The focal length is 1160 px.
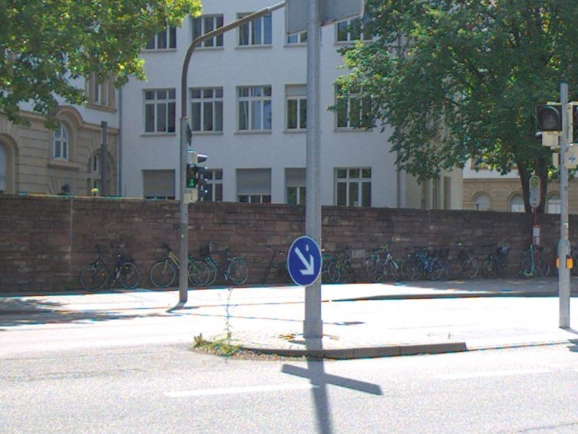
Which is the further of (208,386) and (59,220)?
(59,220)

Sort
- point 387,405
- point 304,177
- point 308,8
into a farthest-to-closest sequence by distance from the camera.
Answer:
1. point 304,177
2. point 308,8
3. point 387,405

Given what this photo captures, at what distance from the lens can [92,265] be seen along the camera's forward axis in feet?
100

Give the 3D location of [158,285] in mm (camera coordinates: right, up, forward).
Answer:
(-3488, -1774, 31841)

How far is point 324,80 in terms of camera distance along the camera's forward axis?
166 ft

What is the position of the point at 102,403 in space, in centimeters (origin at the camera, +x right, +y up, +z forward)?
(-157, -151, 1005)

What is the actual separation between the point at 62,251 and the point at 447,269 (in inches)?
544

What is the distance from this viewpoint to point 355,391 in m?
10.9

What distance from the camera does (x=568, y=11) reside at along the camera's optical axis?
37819 millimetres

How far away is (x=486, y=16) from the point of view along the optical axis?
3922 centimetres

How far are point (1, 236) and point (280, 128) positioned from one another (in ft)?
76.9

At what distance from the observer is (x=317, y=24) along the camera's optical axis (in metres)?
14.6

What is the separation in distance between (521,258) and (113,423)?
113 ft

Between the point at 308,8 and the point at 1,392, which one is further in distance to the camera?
the point at 308,8

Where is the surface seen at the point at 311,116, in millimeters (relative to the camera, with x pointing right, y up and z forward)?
(1038, 4183, 51045)

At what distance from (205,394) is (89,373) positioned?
1.75 metres

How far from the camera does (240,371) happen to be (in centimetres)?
1218

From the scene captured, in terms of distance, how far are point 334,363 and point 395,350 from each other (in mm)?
983

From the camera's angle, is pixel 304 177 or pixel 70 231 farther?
pixel 304 177

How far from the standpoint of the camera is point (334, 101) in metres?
50.5

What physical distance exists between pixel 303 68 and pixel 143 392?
135 ft

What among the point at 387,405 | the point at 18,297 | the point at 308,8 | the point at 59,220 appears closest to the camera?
the point at 387,405

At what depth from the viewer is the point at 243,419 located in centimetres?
918
